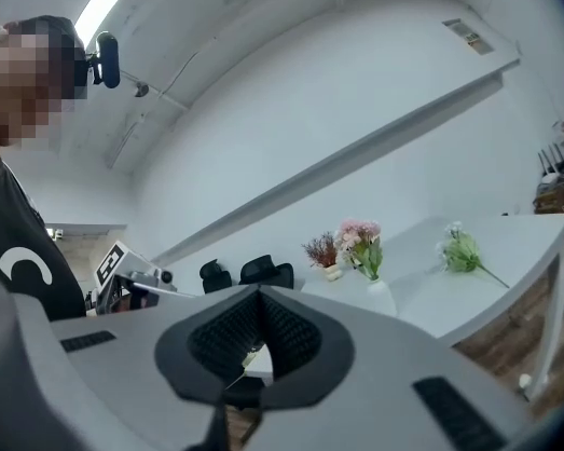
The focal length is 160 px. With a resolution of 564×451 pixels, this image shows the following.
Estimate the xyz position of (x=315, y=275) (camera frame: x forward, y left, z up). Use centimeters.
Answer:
(113.6, -23.6, -35.4)

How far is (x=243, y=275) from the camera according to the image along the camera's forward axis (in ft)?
4.25

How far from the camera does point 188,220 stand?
1557 millimetres

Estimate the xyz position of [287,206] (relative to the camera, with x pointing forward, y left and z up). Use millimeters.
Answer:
(1354, -46, 157)

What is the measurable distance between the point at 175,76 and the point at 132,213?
209.3 cm

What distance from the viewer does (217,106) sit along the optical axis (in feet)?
4.58

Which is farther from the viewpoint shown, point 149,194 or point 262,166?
point 149,194

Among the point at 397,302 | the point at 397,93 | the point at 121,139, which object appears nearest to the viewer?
the point at 397,302

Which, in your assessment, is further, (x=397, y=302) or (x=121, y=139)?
(x=121, y=139)

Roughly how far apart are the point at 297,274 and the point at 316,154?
0.94 meters

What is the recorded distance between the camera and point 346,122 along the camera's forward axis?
40.04 inches

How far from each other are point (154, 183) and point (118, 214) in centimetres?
81.9

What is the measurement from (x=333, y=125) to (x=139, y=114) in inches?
84.65

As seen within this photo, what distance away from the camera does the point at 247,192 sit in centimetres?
130.3

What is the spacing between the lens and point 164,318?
0.199ft

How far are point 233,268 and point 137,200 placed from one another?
2.02m

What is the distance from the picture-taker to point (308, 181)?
1.28m

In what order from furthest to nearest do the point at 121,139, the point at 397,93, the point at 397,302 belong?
1. the point at 121,139
2. the point at 397,93
3. the point at 397,302

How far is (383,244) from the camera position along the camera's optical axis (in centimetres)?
106.0

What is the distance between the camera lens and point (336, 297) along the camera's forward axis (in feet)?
2.20

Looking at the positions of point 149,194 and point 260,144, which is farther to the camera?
point 149,194

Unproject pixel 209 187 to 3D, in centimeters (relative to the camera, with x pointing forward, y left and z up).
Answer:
(144.2, 69.4, 36.3)

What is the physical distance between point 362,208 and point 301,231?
1.640 feet
